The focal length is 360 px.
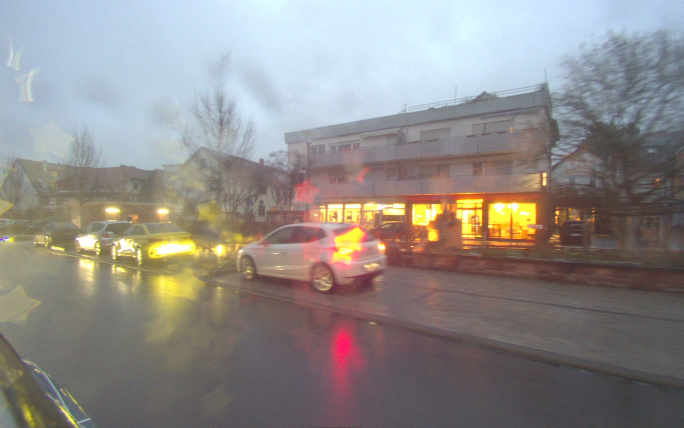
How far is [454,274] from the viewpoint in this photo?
370 inches

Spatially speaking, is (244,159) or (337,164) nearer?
(244,159)

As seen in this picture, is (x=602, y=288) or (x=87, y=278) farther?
(x=87, y=278)

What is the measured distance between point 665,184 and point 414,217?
20.7 metres

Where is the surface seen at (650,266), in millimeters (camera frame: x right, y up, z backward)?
(6346, -1051, -7192)

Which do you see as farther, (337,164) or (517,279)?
(337,164)

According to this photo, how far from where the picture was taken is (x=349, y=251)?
23.5 feet

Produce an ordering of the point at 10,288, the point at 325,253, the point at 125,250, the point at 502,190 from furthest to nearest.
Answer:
the point at 502,190, the point at 125,250, the point at 10,288, the point at 325,253

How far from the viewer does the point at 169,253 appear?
39.8 feet

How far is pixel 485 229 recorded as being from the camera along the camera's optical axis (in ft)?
85.5

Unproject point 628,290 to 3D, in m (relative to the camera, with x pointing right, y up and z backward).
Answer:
(5.85, -1.51, -7.14)

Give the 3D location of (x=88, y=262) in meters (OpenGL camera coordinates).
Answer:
(-9.65, -1.89, -13.85)

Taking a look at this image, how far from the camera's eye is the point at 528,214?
29.3 metres

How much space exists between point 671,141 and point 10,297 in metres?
15.6

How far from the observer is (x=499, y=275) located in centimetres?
885

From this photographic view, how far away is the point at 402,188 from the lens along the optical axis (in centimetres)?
2820

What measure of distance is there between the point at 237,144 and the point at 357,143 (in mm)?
22761

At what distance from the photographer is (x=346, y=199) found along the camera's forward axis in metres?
31.5

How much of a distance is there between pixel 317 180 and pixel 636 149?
27740 mm

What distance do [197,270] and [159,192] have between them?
4998 centimetres

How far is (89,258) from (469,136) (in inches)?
929

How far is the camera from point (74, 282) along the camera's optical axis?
29.3 ft

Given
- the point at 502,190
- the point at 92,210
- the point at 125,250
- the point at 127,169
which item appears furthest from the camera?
the point at 127,169
